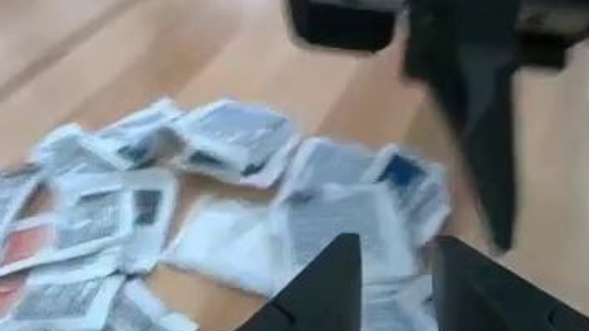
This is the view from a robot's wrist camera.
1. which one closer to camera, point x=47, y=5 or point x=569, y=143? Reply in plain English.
Looking at point x=47, y=5 and point x=569, y=143, what sits nearer the lens is point x=569, y=143.
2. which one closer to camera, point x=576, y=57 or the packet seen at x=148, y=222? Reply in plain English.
Looking at point x=576, y=57 and the packet seen at x=148, y=222, what sits nearer the lens is the packet seen at x=148, y=222.
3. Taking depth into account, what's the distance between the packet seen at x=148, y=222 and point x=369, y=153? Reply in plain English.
The packet seen at x=148, y=222 and point x=369, y=153 sit about 105 mm from each other.
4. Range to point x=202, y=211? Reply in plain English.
Point x=202, y=211 lies at roughly 238 mm from the camera.
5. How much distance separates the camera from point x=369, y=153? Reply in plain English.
From the look of it, point x=369, y=153 is 257 mm from the camera.
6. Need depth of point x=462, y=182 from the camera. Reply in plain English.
The range from the camera to point x=462, y=182 is 241 mm.
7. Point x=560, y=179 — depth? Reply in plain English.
The camera depth at point x=560, y=179 is 238 mm.
